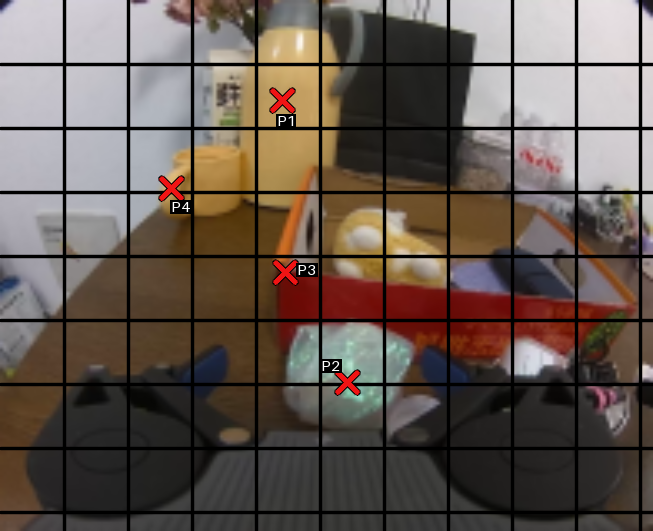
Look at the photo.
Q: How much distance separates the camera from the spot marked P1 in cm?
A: Around 32.8 centimeters.
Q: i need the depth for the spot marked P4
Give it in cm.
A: Estimated at 30.3 centimeters.
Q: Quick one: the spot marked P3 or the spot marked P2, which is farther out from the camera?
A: Farther: the spot marked P3
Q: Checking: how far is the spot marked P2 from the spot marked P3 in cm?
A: Estimated: 6.5 centimeters.
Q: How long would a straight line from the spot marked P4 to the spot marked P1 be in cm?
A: 16.9 centimeters
